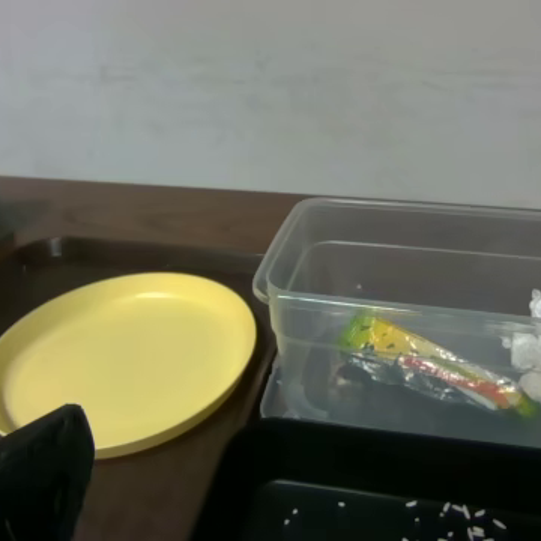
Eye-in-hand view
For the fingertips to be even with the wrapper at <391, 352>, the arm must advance 16.2 centimeters.
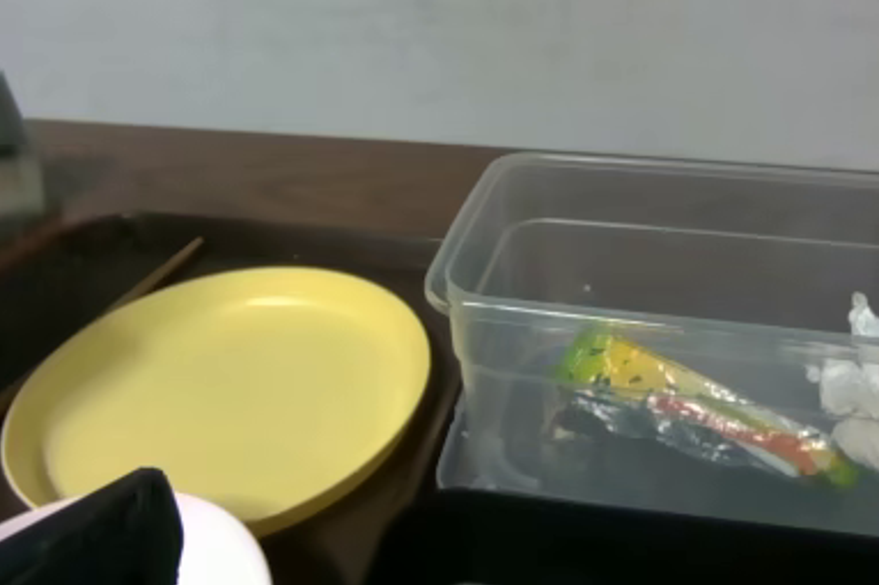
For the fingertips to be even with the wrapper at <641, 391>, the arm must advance 16.0 centimeters.
